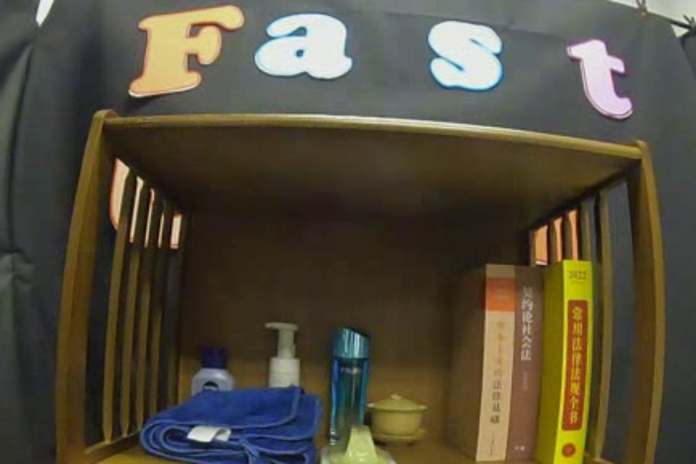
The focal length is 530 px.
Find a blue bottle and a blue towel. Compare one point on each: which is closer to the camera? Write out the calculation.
Blue bottle: pixel (353, 344), depth ≈ 76.0 cm
Blue towel: pixel (268, 416), depth ≈ 59.8 cm
Compare the depths: 59.8 < 76.0
Answer: blue towel
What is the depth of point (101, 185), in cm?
50.9
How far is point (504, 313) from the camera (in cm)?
64.7
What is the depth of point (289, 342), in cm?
79.6
